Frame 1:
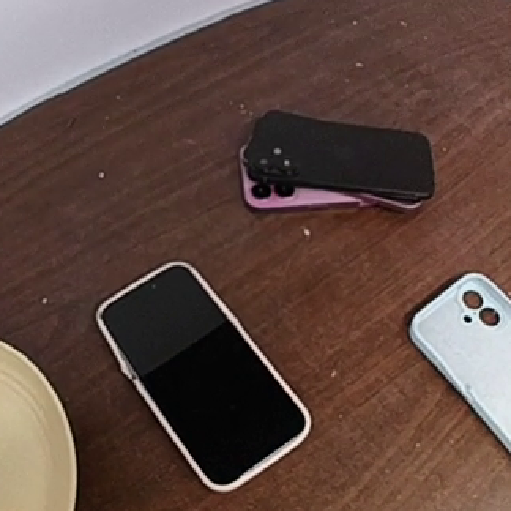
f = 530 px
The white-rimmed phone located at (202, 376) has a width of 3.0 inches.
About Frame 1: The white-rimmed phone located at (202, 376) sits 12.8 inches from the camera.
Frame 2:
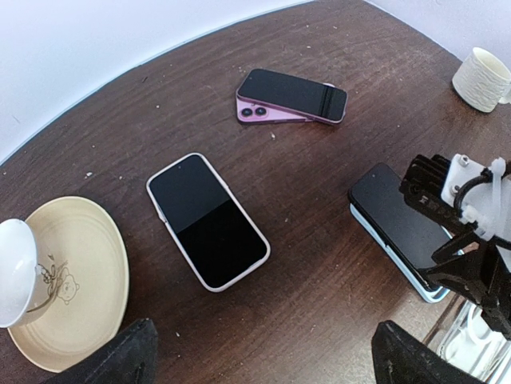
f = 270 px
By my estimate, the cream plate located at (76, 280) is 9.6 inches from the camera.
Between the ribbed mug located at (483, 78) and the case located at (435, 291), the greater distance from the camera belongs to the ribbed mug.
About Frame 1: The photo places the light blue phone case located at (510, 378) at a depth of 12.8 inches.
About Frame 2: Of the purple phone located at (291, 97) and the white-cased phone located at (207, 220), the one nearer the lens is the white-cased phone.
